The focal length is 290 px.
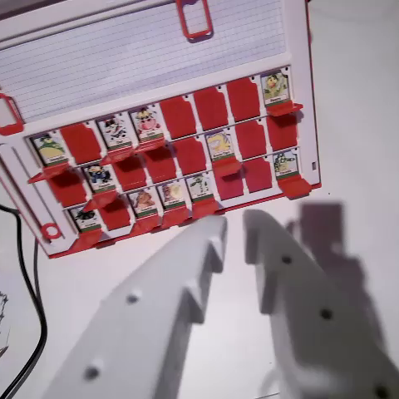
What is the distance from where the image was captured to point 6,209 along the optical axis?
357 mm

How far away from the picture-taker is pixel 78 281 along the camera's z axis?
1.057 ft

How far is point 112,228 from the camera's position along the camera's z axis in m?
0.32

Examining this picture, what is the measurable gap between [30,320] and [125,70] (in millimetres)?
274

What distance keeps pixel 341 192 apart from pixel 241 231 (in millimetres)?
118

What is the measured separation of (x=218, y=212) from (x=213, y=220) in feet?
0.72

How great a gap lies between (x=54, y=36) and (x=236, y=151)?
0.18 m

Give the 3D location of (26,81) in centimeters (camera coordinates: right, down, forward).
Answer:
(-14.5, -10.0, 24.5)

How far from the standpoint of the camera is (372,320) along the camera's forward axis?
274mm

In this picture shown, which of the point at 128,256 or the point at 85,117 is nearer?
the point at 85,117

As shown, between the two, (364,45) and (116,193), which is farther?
(364,45)

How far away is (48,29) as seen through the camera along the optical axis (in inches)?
8.99

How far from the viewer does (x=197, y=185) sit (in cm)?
30.2

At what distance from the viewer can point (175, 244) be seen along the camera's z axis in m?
0.09

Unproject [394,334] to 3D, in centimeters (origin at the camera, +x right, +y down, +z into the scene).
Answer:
(18.3, 12.7, 26.8)

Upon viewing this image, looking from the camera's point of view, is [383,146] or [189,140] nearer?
[189,140]

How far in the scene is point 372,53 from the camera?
35.6 centimetres
